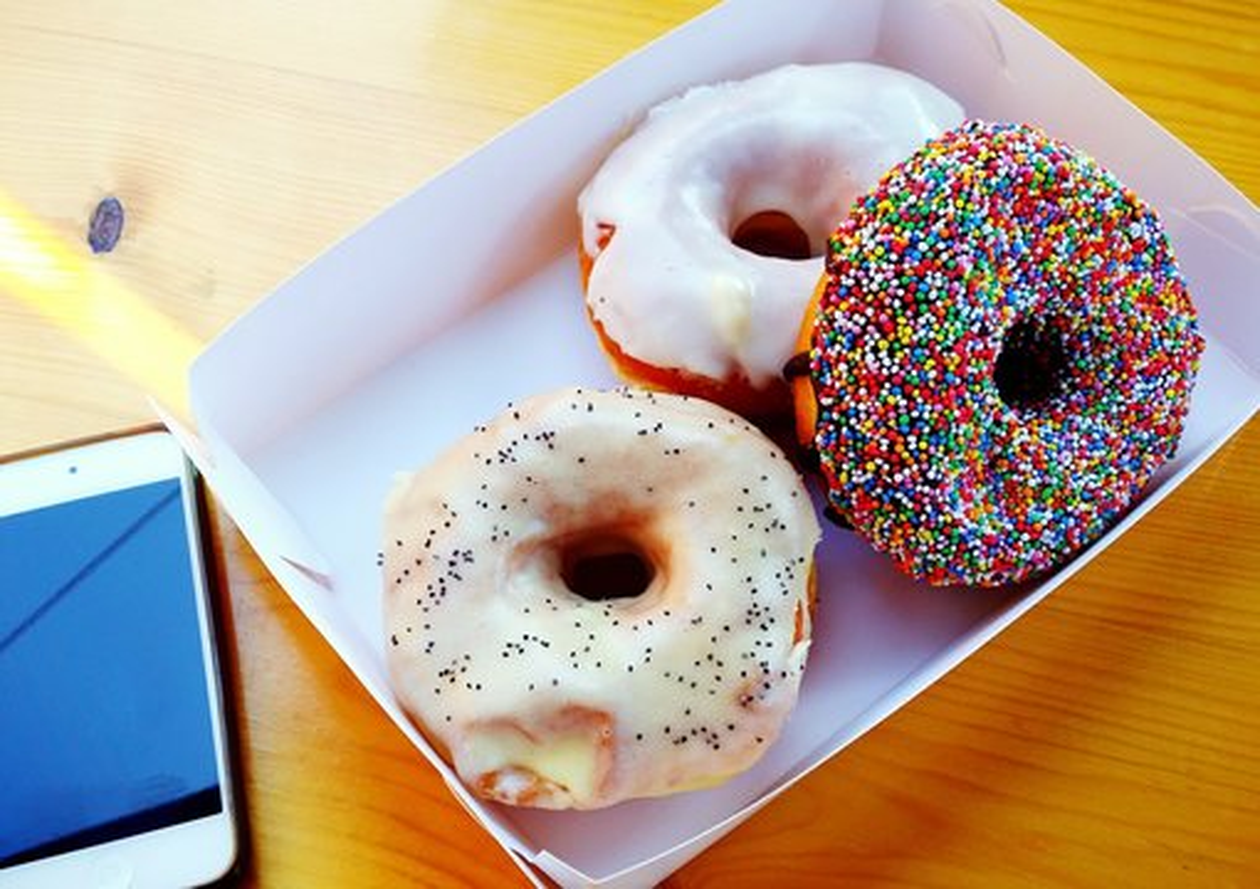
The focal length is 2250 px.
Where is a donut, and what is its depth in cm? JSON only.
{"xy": [991, 359], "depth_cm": 44.9}
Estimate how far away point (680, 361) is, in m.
0.478
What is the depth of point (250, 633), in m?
0.468
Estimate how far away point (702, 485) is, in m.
0.452
